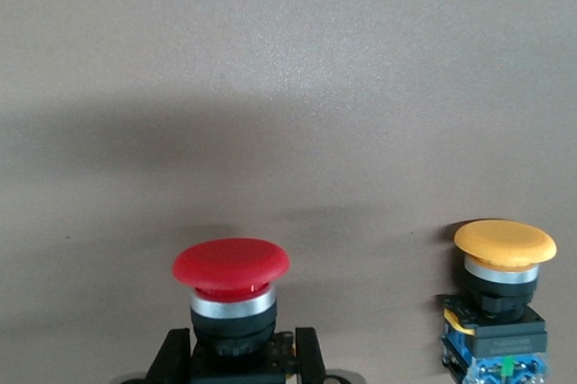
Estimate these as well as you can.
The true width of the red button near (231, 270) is 1.5 in.
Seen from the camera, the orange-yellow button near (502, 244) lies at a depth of 6.9 in.
